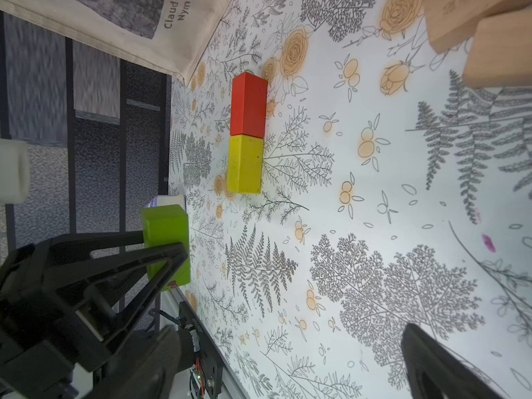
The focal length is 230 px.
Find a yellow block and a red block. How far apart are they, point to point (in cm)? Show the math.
Yellow block: pixel (246, 147), depth ~ 25.1 cm
Red block: pixel (248, 86), depth ~ 24.3 cm
Offset in the image plane ~ 5.9 cm
Depth offset = 25.1 - 24.3 = 0.8 cm
Distance = sqrt(offset in the image plane**2 + depth offset**2) = sqrt(5.9**2 + 0.8**2) = 6.0 cm
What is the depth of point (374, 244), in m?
0.161
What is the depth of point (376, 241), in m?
0.160
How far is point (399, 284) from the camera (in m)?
0.148
